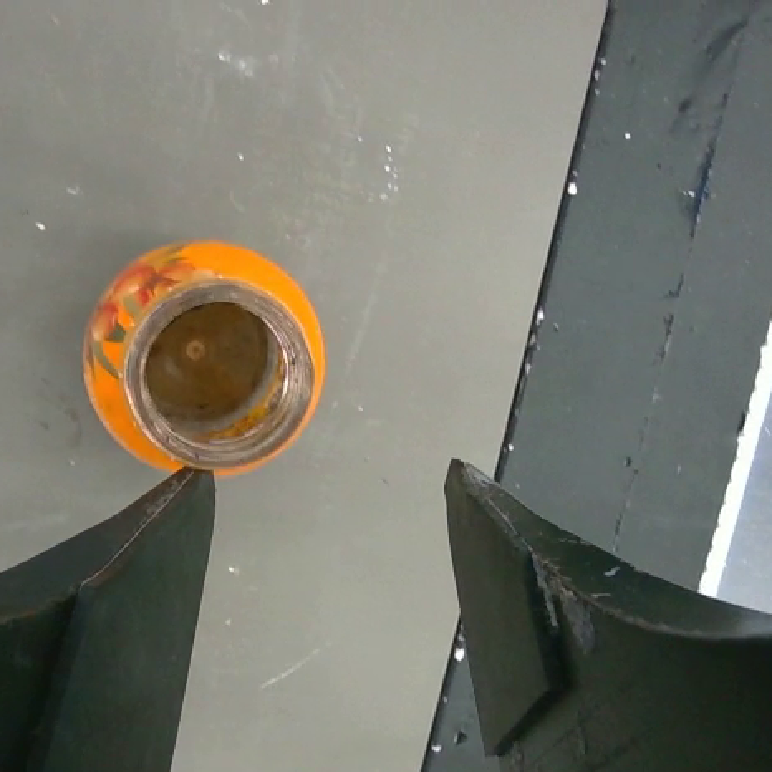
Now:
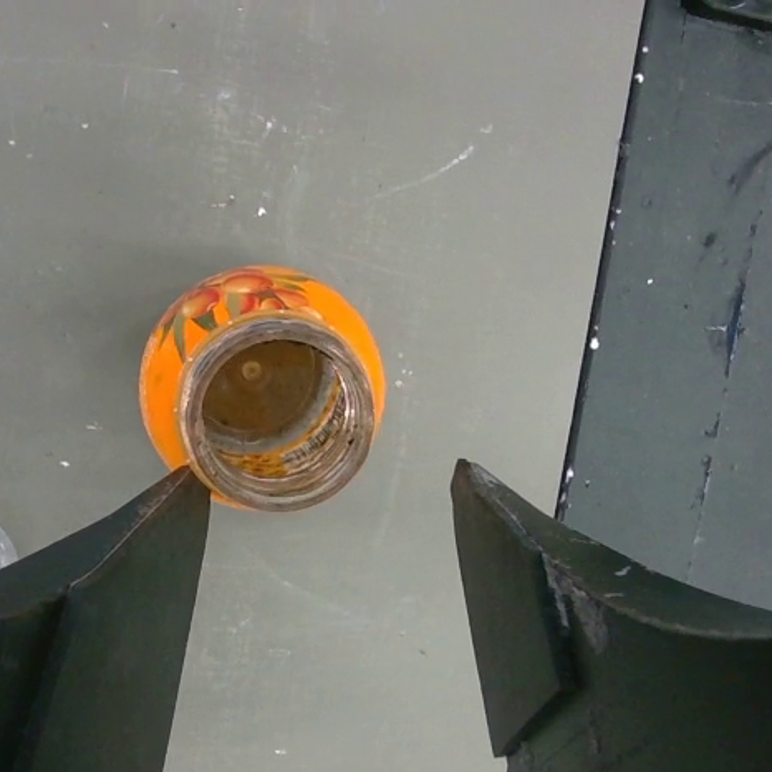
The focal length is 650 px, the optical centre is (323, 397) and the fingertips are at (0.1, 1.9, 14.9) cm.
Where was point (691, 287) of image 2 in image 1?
[665, 148]
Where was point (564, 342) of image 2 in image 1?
[544, 182]
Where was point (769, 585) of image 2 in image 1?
[718, 454]
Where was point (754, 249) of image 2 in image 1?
[724, 118]
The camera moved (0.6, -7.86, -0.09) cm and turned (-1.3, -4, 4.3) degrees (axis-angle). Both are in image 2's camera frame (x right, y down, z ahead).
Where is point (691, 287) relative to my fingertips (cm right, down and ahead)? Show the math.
Same point in image 1: (665, 148)
Lens distortion: small
Without the rotation = (665, 148) rotated by (1.3, 4, -4.3) degrees = (707, 93)
Disparity in y = 93 - 287 = -194 px
Pixels from centre = 93 - 397 = -304 px
Depth = (focal length * move down - pixels from centre * move ahead) / disparity = (650 * (-7.86) - (-304) * (-0.09)) / (-194) = (-5109 - 27.36) / (-194) = -5136.36 / (-194) = 26.5 cm
Right of the camera ~ 15.2 cm
Down from the camera ~ -4.5 cm
Offset = (right, down, depth) - fingertips = (15.2, -4.5, 26.5) - (0.1, 1.9, 14.9) = (15.1, -6.4, 11.6) cm
Is that point where the fingertips would close? no
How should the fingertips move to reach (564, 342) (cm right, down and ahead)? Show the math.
Same point in image 1: (544, 182)
Lens distortion: small
Without the rotation = (544, 182) rotated by (1.3, 4, -4.3) degrees = (580, 141)
Disparity in y = 141 - 342 = -201 px
Pixels from centre = 141 - 397 = -256 px
Depth = (focal length * move down - pixels from centre * move ahead) / disparity = (650 * (-7.86) - (-256) * (-0.09)) / (-201) = (-5109 - 23.04) / (-201) = -5132.04 / (-201) = 25.5 cm
Right of the camera = (x - centre x) * depth / focal length = (564 - 323) * 25.5 / 650 = 9.5 cm
Down from the camera = (y - centre y) * depth / focal length = (342 - 397) * 25.5 / 650 = -2.2 cm
Offset = (right, down, depth) - fingertips = (9.5, -2.2, 25.5) - (0.1, 1.9, 14.9) = (9.4, -4.1, 10.6) cm
Is that point where the fingertips would close? no
